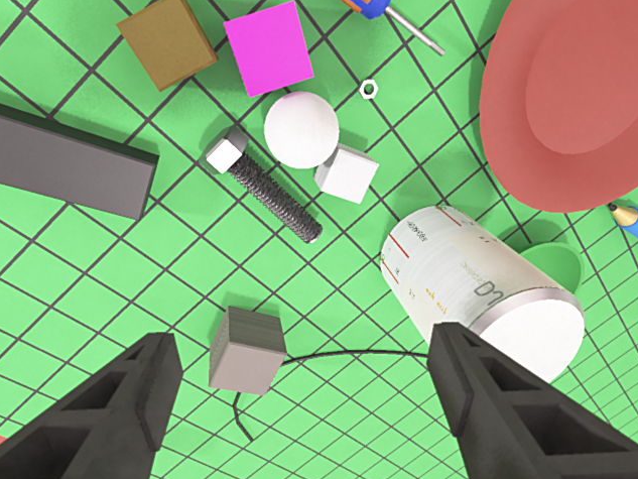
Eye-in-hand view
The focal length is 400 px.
Question: Between the block near (269, 48) and the bolt near (257, 182), how much farther out is the latter? Roughly is fine.
Answer: 4 cm

Question: Between the ball near (301, 129) and the cube near (346, 173), how much farther out is the latter? Roughly is fine.
Answer: 3 cm

Question: Between the nut near (373, 89) and the surface at (309, 354), how much farther out is the latter? Roughly is fine.
Answer: 9 cm

